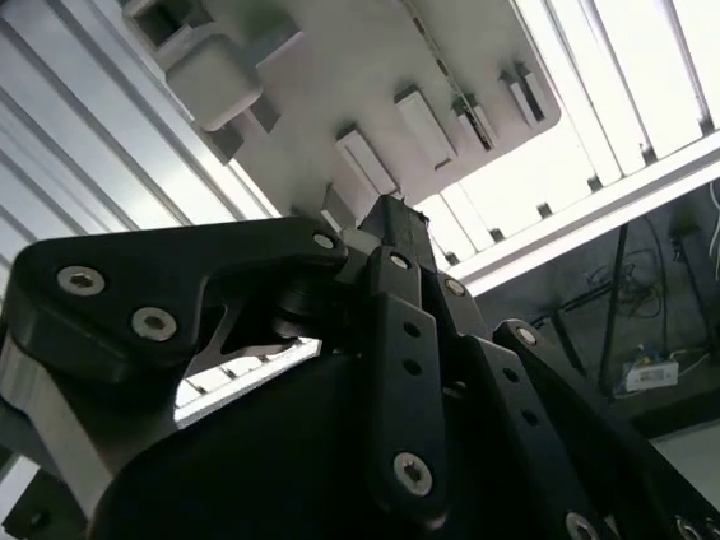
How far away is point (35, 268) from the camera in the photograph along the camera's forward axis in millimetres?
73

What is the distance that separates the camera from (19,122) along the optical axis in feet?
1.175

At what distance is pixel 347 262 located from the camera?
12.3 cm

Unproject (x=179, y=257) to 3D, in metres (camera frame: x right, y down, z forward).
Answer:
(-0.032, -0.002, 0.090)

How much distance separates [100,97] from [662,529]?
386mm

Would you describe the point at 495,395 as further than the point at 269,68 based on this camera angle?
No

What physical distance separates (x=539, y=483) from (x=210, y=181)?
34.9cm

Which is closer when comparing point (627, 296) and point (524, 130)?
point (524, 130)

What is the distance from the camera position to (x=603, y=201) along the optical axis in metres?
0.374

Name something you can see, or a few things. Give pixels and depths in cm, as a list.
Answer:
- tray [326,40]: 31.3 cm

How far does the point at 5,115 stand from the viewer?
35.5cm

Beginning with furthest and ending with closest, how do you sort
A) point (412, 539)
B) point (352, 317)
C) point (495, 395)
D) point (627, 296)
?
point (627, 296), point (352, 317), point (495, 395), point (412, 539)

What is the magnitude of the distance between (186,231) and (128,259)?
1.5 centimetres

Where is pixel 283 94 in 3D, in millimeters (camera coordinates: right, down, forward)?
(-51, -117, 333)

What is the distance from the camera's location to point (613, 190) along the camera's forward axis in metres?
0.368

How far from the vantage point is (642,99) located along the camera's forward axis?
0.334 m

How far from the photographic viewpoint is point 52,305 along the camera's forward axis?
2.74 inches

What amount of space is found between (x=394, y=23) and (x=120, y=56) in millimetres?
184
